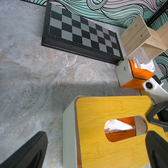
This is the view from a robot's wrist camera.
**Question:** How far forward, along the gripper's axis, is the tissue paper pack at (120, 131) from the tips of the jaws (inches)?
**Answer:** 3.5 inches along the approach axis.

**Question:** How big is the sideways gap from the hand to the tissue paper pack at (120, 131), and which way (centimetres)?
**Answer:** My estimate is 5.1 centimetres to the right.

